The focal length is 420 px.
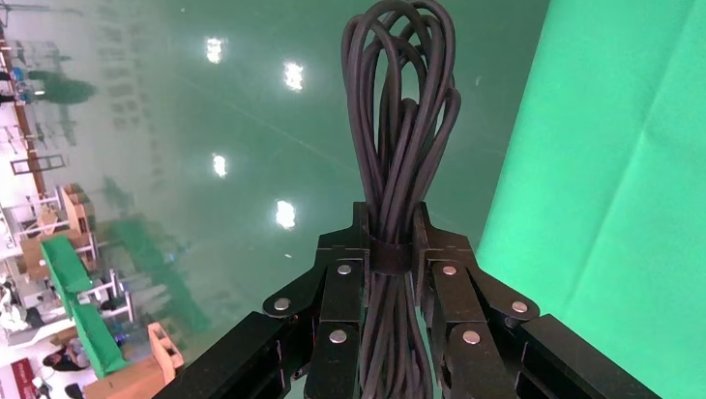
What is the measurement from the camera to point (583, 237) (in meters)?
0.420

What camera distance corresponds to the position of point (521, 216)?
0.462 meters

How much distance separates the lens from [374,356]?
15.6 centimetres

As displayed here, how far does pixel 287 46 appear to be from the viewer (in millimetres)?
671

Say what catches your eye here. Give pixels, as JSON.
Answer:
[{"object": "looped black data cable", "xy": [400, 117]}]

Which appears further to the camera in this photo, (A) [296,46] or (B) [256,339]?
(A) [296,46]

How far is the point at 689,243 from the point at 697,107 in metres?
0.118

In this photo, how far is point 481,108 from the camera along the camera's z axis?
0.465 meters

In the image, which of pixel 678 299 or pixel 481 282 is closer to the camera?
pixel 481 282

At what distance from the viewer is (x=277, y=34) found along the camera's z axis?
0.683m

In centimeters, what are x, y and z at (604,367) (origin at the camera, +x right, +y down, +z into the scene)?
(5.3, 3.6, 8.6)

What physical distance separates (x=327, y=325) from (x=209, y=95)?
0.873m

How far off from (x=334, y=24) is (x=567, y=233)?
0.406m

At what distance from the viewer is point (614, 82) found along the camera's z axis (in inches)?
14.52

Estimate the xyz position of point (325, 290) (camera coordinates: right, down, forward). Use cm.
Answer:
(-0.7, 2.5, 11.3)

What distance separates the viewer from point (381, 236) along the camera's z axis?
15.4cm

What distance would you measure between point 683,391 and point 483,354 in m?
0.443
